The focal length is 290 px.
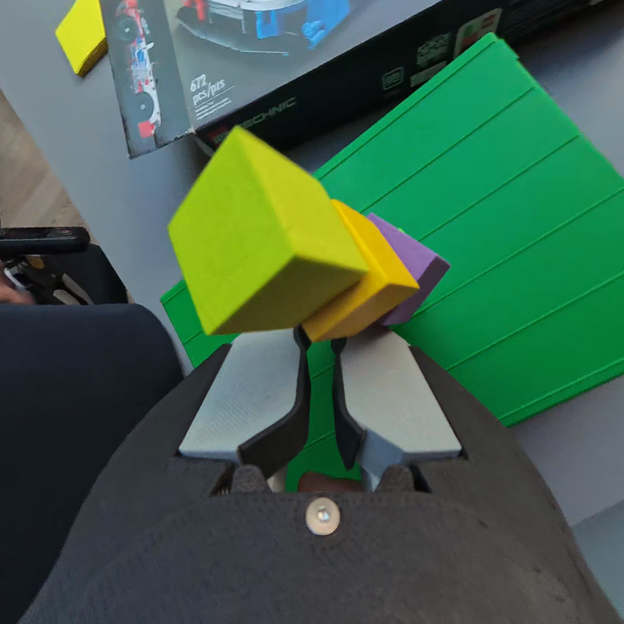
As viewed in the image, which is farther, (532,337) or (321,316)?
(532,337)

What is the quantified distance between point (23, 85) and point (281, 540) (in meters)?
0.677

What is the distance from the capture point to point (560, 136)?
14.4 cm

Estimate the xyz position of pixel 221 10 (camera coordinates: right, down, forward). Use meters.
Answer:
(-0.076, -0.254, 0.253)

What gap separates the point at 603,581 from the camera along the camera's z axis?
0.252 meters

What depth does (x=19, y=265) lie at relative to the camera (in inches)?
16.31

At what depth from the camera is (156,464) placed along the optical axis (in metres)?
0.062

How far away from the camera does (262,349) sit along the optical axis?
94 millimetres

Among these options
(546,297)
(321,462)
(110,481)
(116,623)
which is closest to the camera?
(116,623)

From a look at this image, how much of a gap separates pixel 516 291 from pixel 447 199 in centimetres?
6.2

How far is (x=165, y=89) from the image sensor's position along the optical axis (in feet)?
0.874

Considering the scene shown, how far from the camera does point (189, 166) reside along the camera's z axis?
1.132 ft

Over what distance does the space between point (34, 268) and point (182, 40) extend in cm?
37.7

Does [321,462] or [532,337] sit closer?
[532,337]

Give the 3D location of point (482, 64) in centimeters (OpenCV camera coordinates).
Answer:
(9.4, -13.4, 15.7)

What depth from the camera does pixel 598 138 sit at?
0.221 m

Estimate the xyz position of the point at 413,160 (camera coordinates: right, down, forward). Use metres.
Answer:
(0.059, -0.087, 0.166)

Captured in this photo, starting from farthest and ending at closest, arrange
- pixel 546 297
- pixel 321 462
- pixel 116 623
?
pixel 321 462
pixel 546 297
pixel 116 623

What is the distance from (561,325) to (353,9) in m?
0.258

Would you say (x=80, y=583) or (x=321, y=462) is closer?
(x=80, y=583)

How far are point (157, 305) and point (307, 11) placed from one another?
0.313 metres

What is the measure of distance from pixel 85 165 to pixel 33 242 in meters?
0.126

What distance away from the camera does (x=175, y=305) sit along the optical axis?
21.6cm
